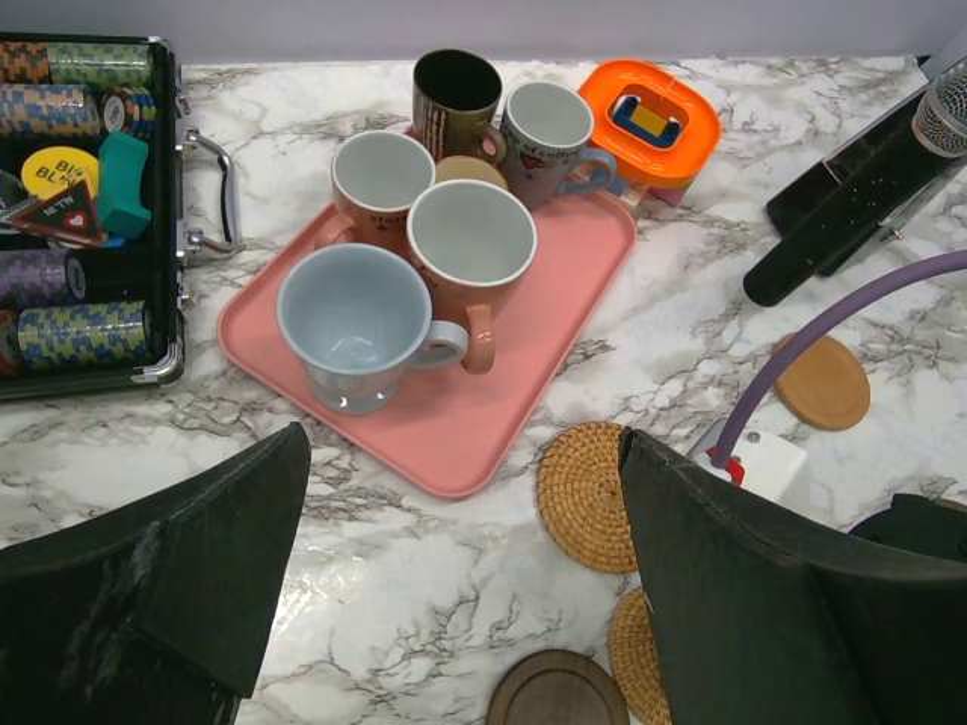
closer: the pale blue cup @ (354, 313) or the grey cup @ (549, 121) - The pale blue cup
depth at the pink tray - 0.42 m
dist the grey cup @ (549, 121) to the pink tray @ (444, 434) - 0.26 m
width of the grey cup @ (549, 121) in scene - 0.08 m
